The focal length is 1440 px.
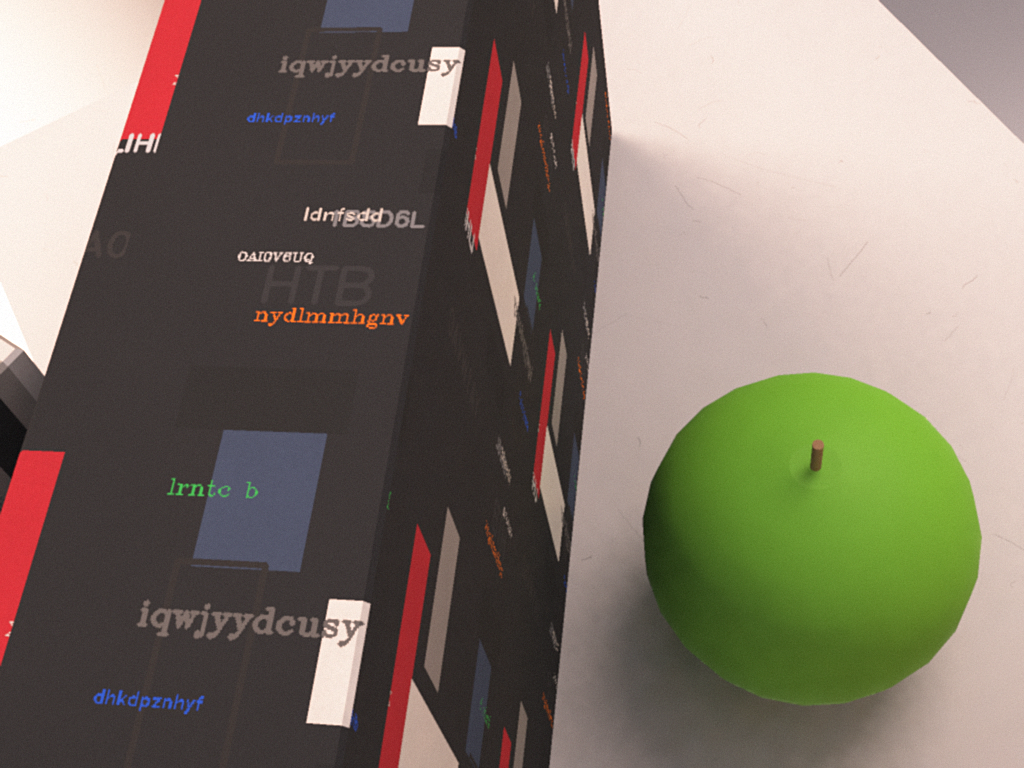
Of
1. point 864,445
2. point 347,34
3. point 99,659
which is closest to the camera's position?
point 99,659

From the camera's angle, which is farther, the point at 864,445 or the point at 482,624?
the point at 864,445

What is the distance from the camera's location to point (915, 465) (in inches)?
12.69

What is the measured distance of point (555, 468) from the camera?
36.1 cm

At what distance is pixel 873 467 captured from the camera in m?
0.319

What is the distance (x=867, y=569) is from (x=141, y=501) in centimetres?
17.3

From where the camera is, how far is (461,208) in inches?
9.35

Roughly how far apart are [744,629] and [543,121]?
123mm

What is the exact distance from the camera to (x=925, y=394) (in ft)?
1.340

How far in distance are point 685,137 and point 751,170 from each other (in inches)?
1.00

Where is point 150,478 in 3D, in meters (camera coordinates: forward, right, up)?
(0.201, -0.051, -0.013)

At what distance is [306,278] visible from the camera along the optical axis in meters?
0.215

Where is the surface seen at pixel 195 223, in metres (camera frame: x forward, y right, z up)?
(0.224, -0.049, 0.025)

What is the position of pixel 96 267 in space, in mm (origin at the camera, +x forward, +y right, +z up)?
(222, -64, 18)

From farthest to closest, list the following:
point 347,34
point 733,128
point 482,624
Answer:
point 733,128 > point 482,624 > point 347,34

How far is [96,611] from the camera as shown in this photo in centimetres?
19.1

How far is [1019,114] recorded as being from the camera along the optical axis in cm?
45.6

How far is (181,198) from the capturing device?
8.93 inches

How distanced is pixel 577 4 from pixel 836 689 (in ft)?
0.605

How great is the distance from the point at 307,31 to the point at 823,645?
17.3 cm

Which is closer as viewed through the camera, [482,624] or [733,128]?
[482,624]

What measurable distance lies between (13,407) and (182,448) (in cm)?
4.0
